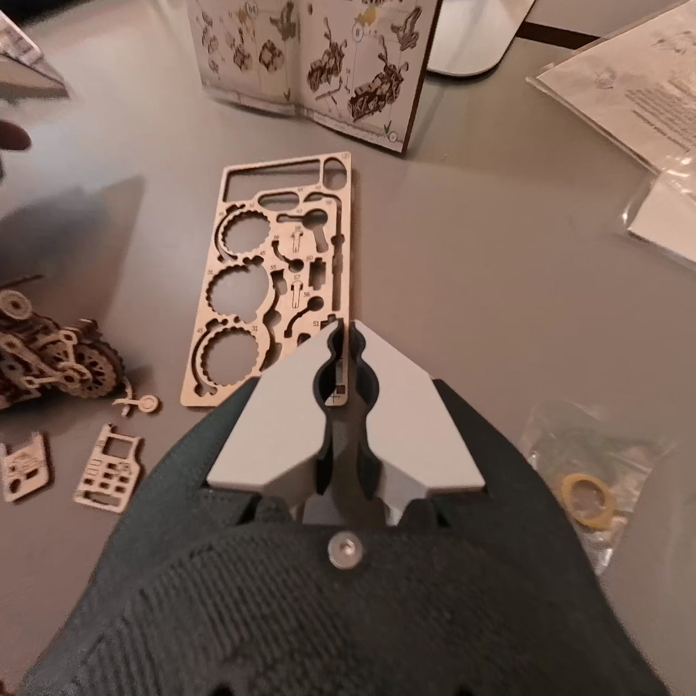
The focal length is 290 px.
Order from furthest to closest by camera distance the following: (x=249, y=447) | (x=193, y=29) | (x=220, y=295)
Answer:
(x=193, y=29) → (x=220, y=295) → (x=249, y=447)

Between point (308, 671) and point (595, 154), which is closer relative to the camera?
point (308, 671)

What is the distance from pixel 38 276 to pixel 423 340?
0.242m

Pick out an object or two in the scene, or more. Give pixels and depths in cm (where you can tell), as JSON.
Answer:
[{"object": "yellow ring", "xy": [587, 501]}, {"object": "wooden part sheet", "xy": [301, 263], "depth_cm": 17.9}, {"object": "partly built wooden motorcycle", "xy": [49, 357], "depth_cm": 14.4}]

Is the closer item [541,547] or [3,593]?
[541,547]

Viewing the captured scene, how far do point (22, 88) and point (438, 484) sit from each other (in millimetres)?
283

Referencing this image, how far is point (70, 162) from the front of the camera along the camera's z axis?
22.3 cm

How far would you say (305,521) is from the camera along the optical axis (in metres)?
0.136

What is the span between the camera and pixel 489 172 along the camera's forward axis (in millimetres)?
190

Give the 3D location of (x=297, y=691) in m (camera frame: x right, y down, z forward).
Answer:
(-0.006, 0.043, 0.037)

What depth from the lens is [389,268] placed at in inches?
6.86

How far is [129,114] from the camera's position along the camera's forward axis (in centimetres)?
23.4

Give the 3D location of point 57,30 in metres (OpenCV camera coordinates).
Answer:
(-0.277, -0.303, 0.279)

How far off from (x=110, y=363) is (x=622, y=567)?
251 mm

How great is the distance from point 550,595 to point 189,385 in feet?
0.540

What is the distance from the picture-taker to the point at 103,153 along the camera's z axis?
0.223m

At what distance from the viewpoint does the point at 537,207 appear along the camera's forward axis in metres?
0.179

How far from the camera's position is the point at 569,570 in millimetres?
51
